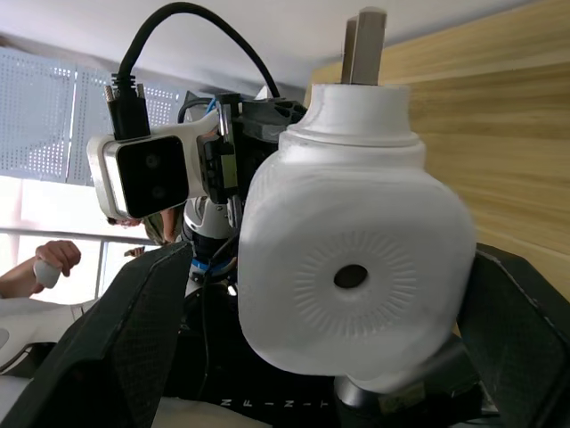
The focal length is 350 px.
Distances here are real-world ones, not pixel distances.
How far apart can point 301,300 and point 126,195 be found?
13.7 cm

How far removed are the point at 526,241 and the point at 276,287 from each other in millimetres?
267

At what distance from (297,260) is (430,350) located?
0.152 feet

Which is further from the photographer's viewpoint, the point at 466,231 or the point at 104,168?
the point at 104,168

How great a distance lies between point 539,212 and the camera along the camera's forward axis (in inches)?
10.50

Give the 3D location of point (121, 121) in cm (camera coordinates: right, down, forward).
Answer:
(-8.8, -4.9, 18.4)

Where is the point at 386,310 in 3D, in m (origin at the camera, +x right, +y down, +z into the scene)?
(0.026, 0.025, 0.091)

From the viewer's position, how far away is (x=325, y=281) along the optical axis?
0.281 feet

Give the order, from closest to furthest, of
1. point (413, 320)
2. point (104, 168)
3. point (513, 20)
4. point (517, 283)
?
point (517, 283) → point (413, 320) → point (104, 168) → point (513, 20)

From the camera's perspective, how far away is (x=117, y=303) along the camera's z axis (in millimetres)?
66

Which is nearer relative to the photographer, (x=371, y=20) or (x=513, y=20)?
(x=371, y=20)

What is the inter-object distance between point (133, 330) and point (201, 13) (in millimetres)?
204

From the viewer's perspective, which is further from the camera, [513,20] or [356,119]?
[513,20]

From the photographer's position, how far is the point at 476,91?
0.33 metres

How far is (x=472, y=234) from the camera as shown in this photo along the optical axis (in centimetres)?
8.1

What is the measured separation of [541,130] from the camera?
274mm

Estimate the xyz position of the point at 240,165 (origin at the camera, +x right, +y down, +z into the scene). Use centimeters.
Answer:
(-2.5, -2.6, 19.2)

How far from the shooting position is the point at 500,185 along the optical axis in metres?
0.30

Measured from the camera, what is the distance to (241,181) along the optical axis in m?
0.20

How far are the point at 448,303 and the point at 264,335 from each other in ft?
0.16

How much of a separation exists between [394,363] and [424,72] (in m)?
0.39

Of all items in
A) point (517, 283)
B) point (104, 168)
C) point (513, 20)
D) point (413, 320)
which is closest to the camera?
point (517, 283)

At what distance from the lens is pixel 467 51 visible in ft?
1.14
